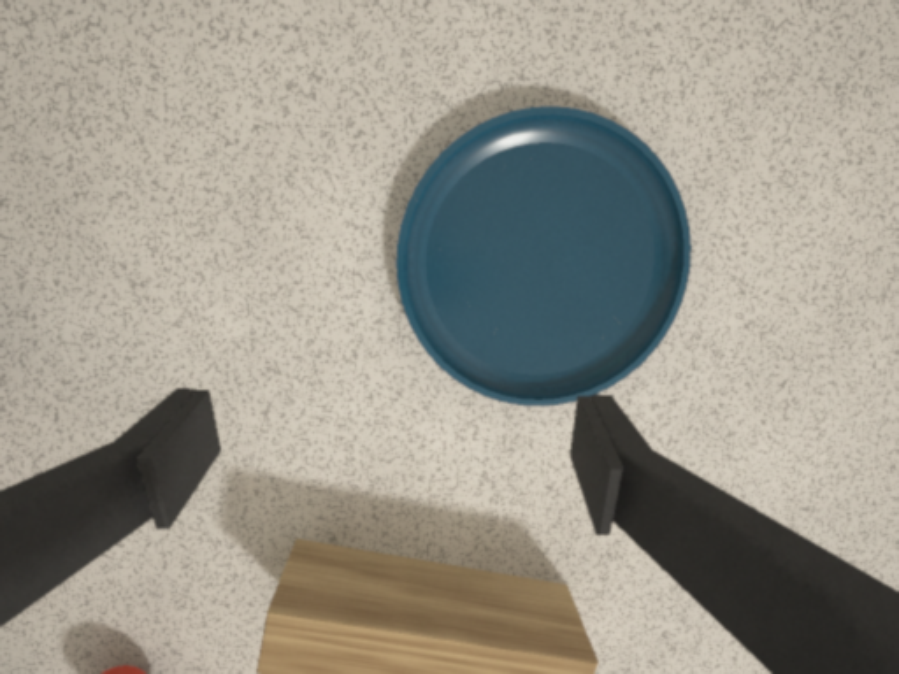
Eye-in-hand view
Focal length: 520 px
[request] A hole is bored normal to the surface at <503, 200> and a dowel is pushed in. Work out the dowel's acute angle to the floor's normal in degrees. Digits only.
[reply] 0
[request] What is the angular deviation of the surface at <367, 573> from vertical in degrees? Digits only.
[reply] 0
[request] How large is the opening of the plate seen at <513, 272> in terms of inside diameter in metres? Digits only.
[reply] 0.140
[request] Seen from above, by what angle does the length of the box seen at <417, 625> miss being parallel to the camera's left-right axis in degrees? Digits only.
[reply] 13
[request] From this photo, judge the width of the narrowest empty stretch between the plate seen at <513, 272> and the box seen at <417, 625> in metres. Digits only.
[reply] 0.107
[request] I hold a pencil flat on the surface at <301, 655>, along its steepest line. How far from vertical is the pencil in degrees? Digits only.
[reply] 90
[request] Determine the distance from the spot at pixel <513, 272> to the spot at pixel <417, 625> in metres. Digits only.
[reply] 0.180
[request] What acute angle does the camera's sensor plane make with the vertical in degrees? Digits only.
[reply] 77
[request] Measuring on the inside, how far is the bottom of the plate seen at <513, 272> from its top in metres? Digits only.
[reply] 0.010
